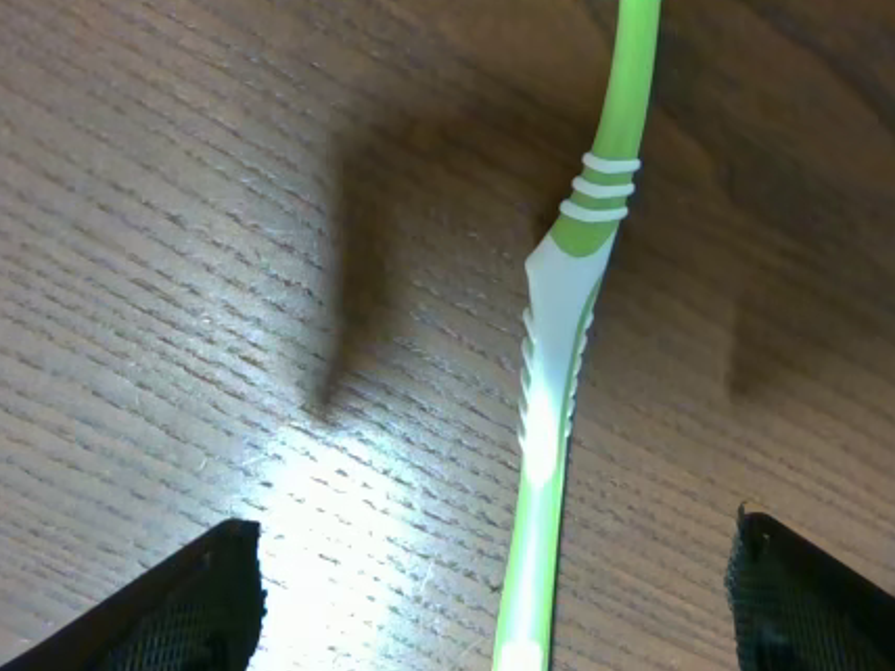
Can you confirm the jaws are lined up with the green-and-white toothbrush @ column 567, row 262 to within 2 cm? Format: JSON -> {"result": false}
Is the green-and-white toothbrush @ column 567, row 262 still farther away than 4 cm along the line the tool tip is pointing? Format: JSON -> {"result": false}
